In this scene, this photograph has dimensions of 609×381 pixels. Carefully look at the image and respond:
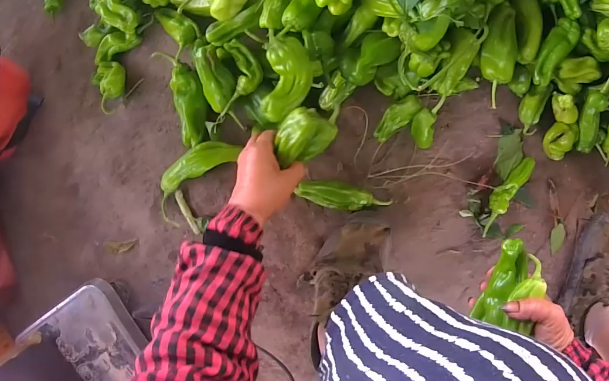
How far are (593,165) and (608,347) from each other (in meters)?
0.33

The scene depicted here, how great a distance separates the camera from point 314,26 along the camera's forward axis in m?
0.41

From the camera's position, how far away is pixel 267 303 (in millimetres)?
513

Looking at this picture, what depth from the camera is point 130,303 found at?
1.840ft

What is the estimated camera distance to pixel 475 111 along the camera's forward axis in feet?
1.59

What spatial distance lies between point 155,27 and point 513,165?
1.995 feet

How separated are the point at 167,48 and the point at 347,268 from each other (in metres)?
0.43

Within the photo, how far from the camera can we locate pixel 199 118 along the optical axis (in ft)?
1.66

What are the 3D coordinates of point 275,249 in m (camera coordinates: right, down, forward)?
(-0.043, 0.082, 0.506)

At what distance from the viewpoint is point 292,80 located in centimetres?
40.8

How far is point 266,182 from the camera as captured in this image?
397 mm

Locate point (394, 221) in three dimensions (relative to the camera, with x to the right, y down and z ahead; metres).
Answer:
(0.131, 0.046, 0.514)

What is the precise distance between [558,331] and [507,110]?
347 millimetres

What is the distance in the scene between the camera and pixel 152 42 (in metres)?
0.51

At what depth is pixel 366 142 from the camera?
50.8 cm

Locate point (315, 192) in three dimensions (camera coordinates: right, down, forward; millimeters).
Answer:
(15, 3, 499)
